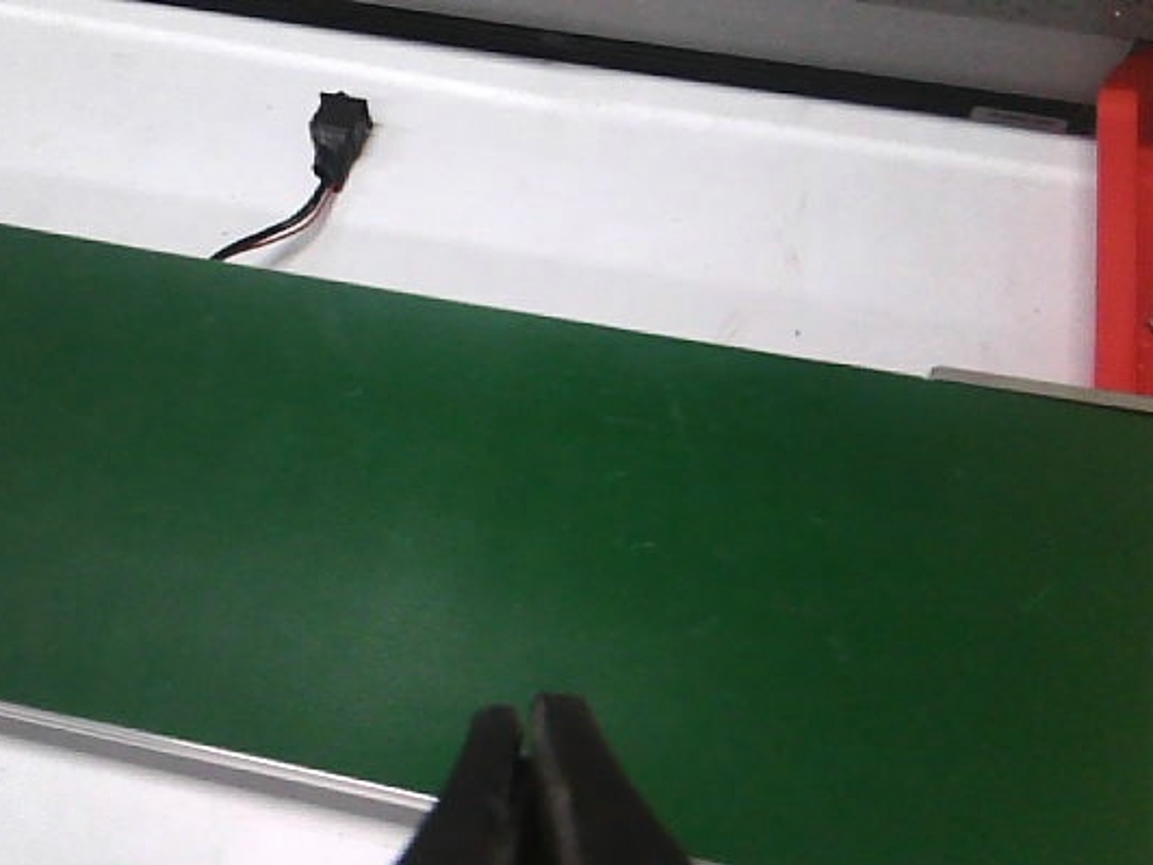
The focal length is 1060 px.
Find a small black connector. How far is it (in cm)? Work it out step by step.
Position in the image: (341, 124)
Endpoints: (320, 179), (351, 98)
Apparent size = sqrt((351 - 320)^2 + (179 - 98)^2) = 87 px
Actual size: about 3.7 cm
Distance = focal length * actual size / apparent size = 1060 * 3.7 / 87 = 45.1 cm
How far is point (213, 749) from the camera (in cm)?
28.0
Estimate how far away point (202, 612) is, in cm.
29.5
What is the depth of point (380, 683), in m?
0.284
